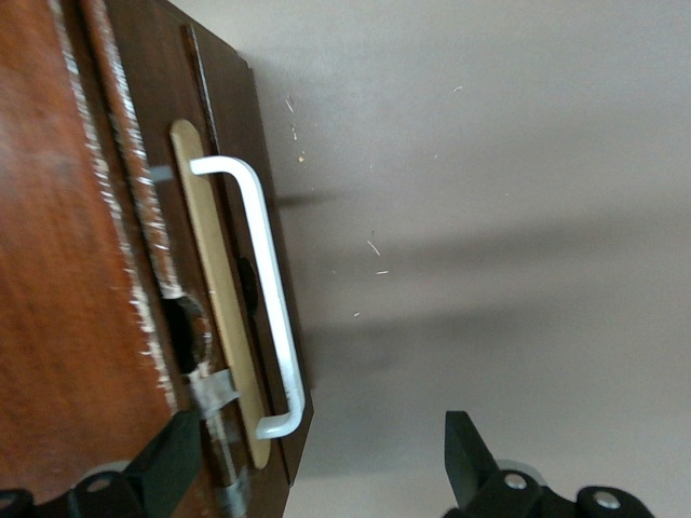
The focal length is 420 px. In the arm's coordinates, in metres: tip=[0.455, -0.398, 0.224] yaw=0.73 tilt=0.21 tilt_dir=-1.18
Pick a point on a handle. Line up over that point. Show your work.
Handle: at (267, 292)
Going straight down, the gripper lands at: (354, 261)
Error right in the image ≈ -0.042 m
Error up in the image ≈ 0.023 m, after correcting for the viewing angle (in raw pixels, the point is below the landing spot)
Image right, in the arm's axes = (cos(yaw), sin(yaw)) = (cos(0.73), sin(0.73)) = (0.745, 0.667)
Image up, in the arm's axes = (-sin(yaw), cos(yaw)) = (-0.667, 0.745)
Move = error right × image right + error up × image up = -0.042 × (0.745, 0.667) + 0.023 × (-0.667, 0.745) = (-0.047, -0.011) m
New position = tip + move = (0.455, -0.398) + (-0.047, -0.011) = (0.408, -0.409) m
Distance to move = √((-0.047)² + (-0.011)²) = 0.048 m
Already lined up (within 0.02 m)? 0.048 ≥ 0.02, so no
